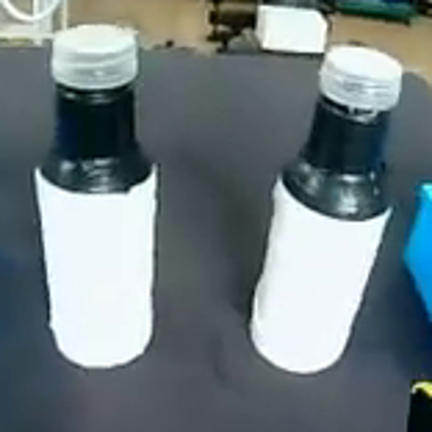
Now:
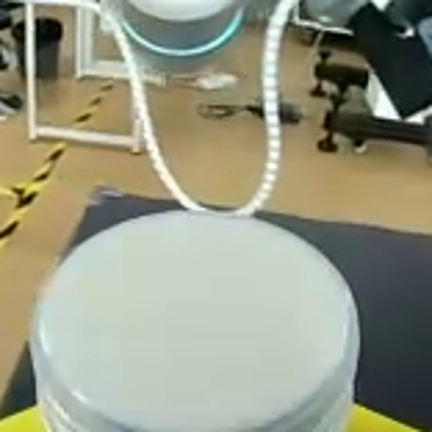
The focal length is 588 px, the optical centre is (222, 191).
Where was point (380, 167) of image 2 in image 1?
hidden
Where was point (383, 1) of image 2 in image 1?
out of view
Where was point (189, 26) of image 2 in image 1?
out of view
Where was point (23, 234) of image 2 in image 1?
out of view
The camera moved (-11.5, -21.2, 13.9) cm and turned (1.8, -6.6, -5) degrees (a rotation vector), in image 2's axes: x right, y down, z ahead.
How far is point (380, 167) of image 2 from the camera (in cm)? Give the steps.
Match in image 1: hidden, so can't triangulate
Depth ≈ 243.9 cm
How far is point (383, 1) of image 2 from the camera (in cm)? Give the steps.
Match in image 1: out of view, so can't triangulate
Depth ≈ 33.9 cm
